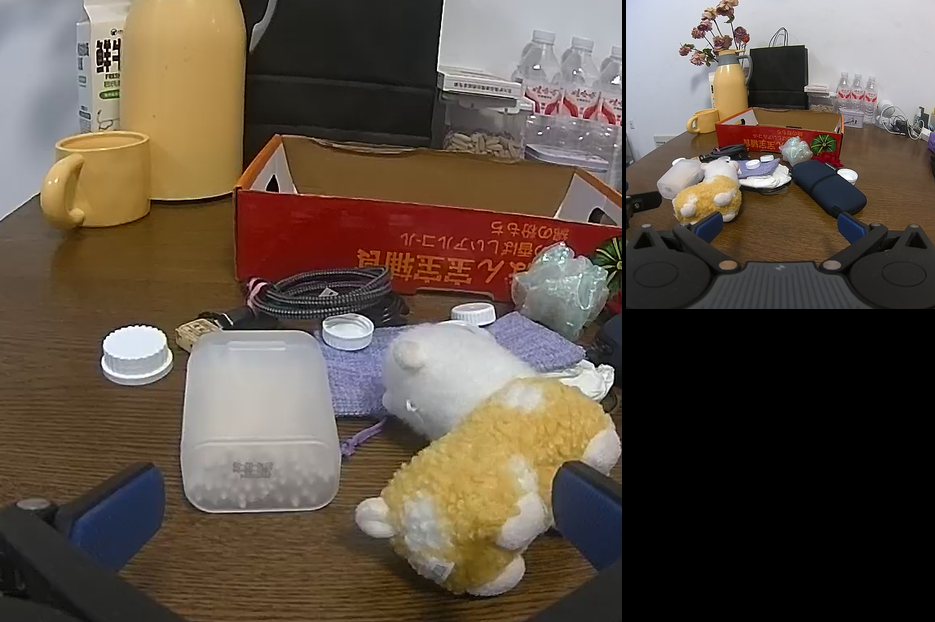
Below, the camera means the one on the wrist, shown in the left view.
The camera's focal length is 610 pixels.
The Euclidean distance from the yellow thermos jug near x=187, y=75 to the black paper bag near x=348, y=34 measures 23.0 cm.
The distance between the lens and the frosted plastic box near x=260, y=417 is 24.1 cm.
